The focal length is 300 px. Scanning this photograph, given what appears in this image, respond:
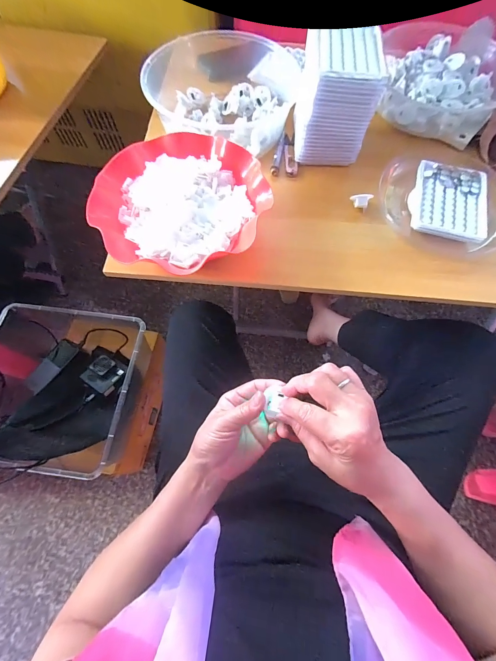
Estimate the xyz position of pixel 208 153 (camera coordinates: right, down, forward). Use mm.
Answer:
(-58, -257, 429)

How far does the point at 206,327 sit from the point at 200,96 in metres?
0.41

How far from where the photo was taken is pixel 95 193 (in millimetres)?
383

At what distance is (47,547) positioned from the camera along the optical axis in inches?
29.08

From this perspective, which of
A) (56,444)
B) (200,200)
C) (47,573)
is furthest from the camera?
(47,573)

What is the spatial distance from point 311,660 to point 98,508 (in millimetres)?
774

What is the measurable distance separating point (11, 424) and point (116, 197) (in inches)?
18.13

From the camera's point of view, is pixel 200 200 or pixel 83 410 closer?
pixel 200 200

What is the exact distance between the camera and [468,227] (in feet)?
1.37

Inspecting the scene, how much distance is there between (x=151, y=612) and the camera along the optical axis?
21.8cm

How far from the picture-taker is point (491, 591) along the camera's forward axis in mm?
262

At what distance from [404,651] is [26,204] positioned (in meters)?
1.10

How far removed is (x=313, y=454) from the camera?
0.918 ft

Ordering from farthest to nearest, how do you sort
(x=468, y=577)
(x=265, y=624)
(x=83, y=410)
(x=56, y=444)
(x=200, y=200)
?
1. (x=83, y=410)
2. (x=56, y=444)
3. (x=200, y=200)
4. (x=468, y=577)
5. (x=265, y=624)

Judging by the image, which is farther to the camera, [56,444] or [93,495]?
[93,495]

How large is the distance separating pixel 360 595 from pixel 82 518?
0.81m

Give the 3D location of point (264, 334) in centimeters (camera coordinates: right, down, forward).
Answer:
(5.3, 1.2, 95.5)

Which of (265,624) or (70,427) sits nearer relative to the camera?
(265,624)

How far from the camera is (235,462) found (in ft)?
1.13

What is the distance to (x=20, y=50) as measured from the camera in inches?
32.49

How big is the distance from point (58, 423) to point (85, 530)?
0.38 m

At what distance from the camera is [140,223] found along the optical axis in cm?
39.5

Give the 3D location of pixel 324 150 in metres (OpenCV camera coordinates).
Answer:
(0.119, -0.282, 0.462)
